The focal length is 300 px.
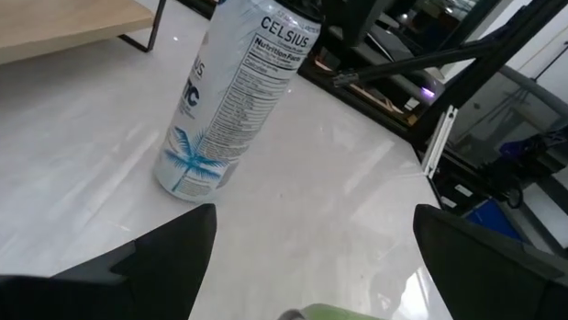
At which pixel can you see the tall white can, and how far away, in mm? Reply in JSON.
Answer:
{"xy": [230, 97], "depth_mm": 164}

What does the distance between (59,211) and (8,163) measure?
0.04 m

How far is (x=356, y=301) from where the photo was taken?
241 millimetres

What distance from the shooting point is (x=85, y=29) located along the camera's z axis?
236 millimetres

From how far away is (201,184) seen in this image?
0.21 m

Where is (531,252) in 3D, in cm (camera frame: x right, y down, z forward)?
(5.8, 2.1, 6.8)

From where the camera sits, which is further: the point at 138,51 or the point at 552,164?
the point at 552,164

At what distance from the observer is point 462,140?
8.718 ft

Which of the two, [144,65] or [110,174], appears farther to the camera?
[144,65]

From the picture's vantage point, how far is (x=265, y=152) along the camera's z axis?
1.080ft

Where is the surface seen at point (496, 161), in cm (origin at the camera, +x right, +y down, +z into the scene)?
(49.2, 0.3, 67.7)

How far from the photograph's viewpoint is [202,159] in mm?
192

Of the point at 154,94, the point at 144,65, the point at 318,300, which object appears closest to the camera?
the point at 318,300

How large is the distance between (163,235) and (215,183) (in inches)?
5.34

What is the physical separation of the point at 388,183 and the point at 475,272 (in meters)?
0.38

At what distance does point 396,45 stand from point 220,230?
1.00 meters

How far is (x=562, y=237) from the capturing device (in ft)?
7.10

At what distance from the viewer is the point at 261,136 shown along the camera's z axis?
0.35m
